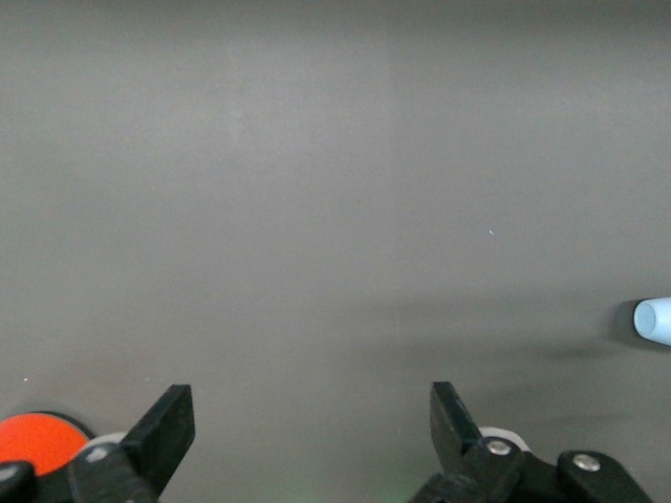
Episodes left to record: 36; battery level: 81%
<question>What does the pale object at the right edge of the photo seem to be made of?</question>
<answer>It looks like it is made of smooth plastic.</answer>
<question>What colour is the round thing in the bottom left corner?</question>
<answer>Orange-red</answer>
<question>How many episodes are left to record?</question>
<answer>36 episodes</answer>
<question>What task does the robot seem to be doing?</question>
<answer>Unclear; no task is evident</answer>
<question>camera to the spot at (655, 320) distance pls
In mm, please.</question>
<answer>Approximately 542 mm</answer>
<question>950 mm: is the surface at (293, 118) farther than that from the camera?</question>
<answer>No</answer>
